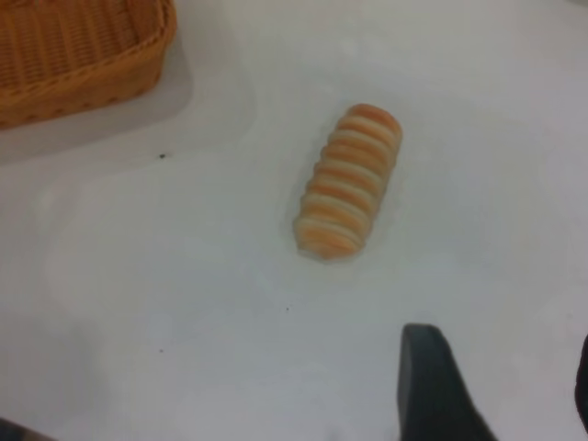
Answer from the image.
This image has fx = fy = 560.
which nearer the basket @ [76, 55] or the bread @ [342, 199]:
the bread
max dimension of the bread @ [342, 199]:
14.1 cm
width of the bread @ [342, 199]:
6.0 cm
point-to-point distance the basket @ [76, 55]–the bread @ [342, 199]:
28.1 cm
